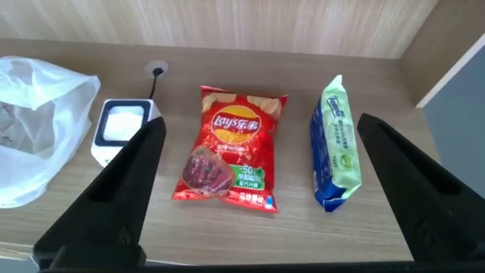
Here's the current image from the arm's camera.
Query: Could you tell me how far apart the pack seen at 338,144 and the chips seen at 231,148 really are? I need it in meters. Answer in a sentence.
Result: The distance from the pack seen at 338,144 to the chips seen at 231,148 is 0.162 meters.
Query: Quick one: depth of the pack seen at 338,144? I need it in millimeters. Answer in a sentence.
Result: Measured from the camera, the pack seen at 338,144 is 360 millimeters away.
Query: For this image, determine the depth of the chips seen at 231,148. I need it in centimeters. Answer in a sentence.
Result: From where the picture was taken, the chips seen at 231,148 is about 40.2 centimeters away.
